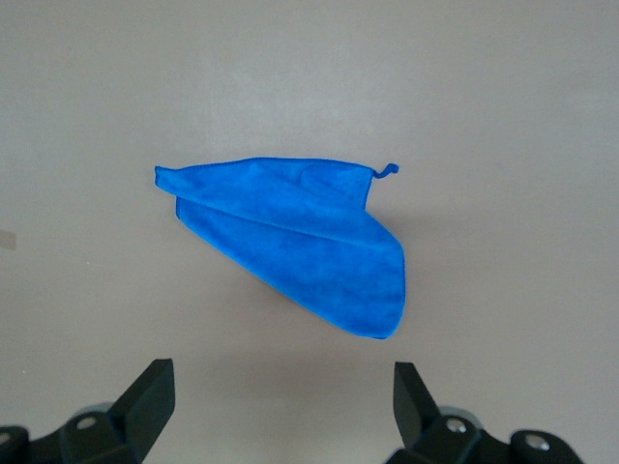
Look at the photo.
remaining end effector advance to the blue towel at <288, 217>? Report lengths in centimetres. About 32.5 centimetres, forward only.
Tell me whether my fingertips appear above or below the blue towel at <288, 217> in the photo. The fingertips appear below the blue towel at <288, 217> in the photo.
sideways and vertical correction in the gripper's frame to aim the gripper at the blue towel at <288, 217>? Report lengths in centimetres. Go 1.6 centimetres to the left and 4.2 centimetres up.
